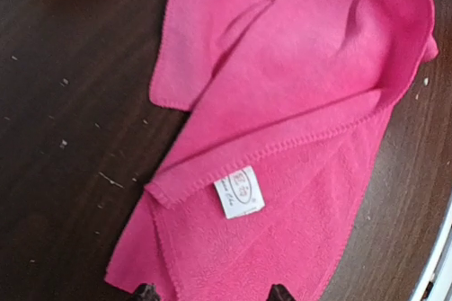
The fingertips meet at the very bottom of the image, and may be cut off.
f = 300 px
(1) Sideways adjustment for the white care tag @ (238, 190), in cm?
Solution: 1.7 centimetres right.
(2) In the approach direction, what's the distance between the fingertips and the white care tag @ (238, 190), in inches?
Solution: About 3.5 inches.
